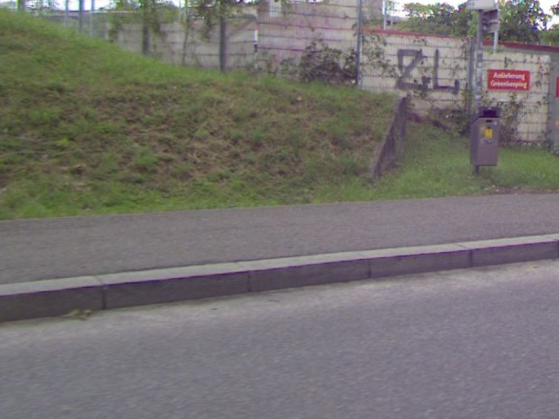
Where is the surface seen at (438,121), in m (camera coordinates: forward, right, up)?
(16.22, 3.03, 1.60)

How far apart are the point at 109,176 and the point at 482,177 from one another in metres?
4.99

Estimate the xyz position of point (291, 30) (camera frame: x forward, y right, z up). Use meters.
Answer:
(14.84, 0.20, 2.96)

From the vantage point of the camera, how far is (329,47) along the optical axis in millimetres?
15308

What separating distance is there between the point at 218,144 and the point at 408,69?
5.30 m

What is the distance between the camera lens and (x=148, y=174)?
36.4 ft

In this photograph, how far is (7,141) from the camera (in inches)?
435

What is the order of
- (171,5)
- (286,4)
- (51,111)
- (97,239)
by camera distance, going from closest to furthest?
(97,239), (51,111), (286,4), (171,5)

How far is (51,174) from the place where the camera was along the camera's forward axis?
10.6m

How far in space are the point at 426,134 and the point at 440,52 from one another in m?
2.00

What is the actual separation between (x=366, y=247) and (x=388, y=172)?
5.23 meters

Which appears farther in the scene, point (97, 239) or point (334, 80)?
point (334, 80)

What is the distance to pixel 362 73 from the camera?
15.7 metres

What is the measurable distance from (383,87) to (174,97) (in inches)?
149

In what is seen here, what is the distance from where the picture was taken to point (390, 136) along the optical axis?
45.0ft

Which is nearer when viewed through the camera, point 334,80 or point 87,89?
point 87,89

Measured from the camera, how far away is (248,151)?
39.8ft

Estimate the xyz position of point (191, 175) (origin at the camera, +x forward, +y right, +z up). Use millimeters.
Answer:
(11354, -1073, 434)

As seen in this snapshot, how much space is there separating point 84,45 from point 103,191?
3.98 metres

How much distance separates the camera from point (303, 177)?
12082 millimetres

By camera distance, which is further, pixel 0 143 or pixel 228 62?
pixel 228 62

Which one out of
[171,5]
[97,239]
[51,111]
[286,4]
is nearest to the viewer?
[97,239]

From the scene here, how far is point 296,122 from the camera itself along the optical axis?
12856 mm
